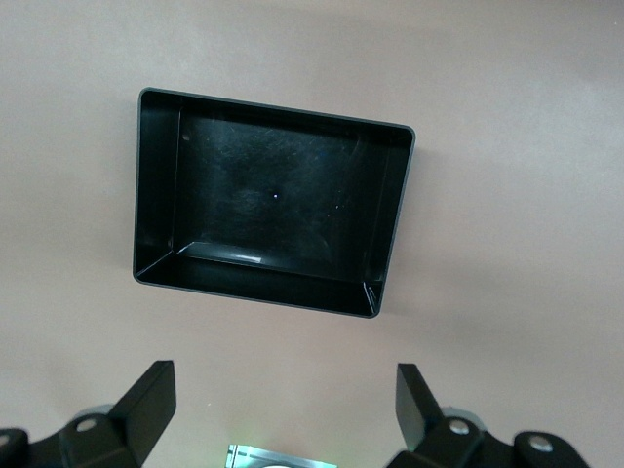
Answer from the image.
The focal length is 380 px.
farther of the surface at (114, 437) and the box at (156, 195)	the box at (156, 195)
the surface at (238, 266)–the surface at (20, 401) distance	18.5 in
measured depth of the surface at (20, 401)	25.5 in
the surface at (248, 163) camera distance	21.3 in
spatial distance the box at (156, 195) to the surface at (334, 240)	10.1 in
